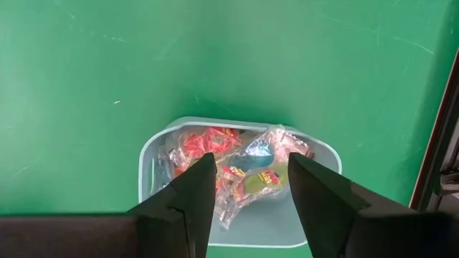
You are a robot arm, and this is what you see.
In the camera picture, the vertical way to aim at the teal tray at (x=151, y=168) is down.
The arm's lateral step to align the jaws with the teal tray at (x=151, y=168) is 0.07 m to the left.
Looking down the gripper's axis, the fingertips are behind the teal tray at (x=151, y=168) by 0.07 m.
